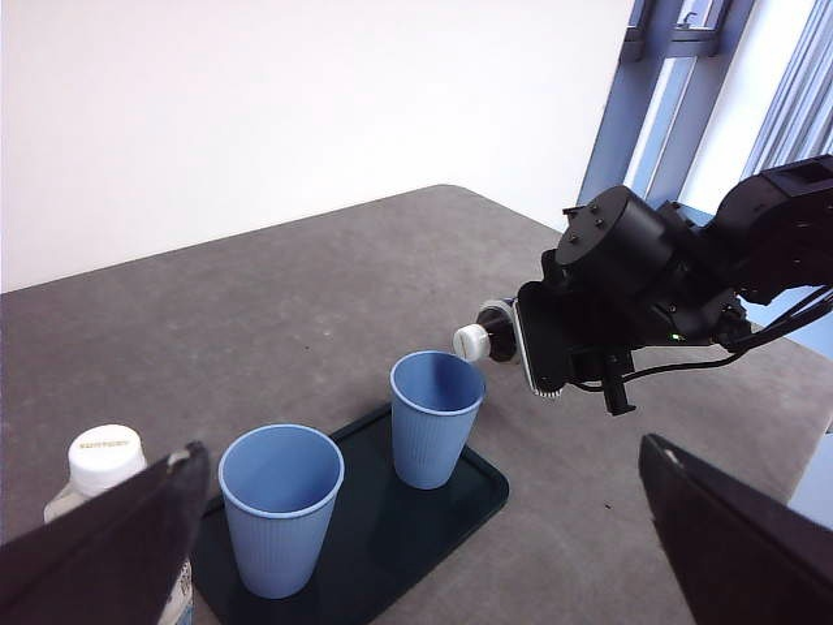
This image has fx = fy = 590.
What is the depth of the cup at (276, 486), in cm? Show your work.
Physical size ≈ 12.1 cm
Edges: (245, 584), (296, 424)
Apparent size = sqrt((296 - 245)^2 + (584 - 424)^2) = 168 px
Distance from the camera = focal length * physical size / apparent size = 590 * 12.1 / 168 = 42.5 cm
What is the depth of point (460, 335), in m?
0.503
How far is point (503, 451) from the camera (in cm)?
61.4
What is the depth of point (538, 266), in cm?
99.1
